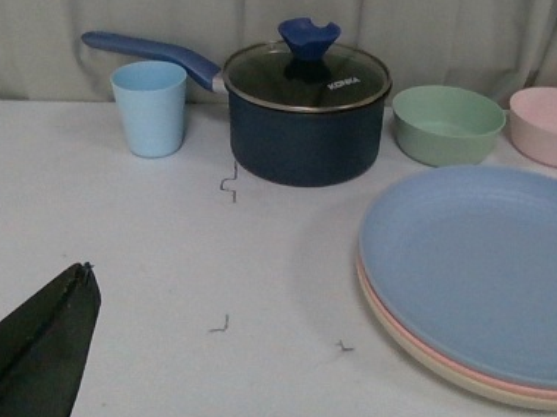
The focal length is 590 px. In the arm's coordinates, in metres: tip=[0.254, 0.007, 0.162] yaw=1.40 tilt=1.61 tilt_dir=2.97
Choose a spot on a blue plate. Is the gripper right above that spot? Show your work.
Blue plate: pixel (474, 253)
Spot straight below the gripper: below the image
Offset right in the image ≈ 0.167 m
Offset up in the image ≈ 0.304 m
Image right, in the arm's axes = (cos(yaw), sin(yaw)) = (cos(1.40), sin(1.40)) = (0.170, 0.985)
Image up, in the arm's axes = (-sin(yaw), cos(yaw)) = (-0.985, 0.170)
Move = offset right * image right + offset up * image up = 0.167 * (0.170, 0.985) + 0.304 * (-0.985, 0.170) = (-0.271, 0.216) m
Goal = tip + move = (0.254, 0.007) + (-0.271, 0.216) = (-0.017, 0.223) m
Length of the move = sqrt((-0.271)^2 + 0.216^2) = 0.347 m
Lined up (within 0.02 m)? 0.347 >= 0.02, so no
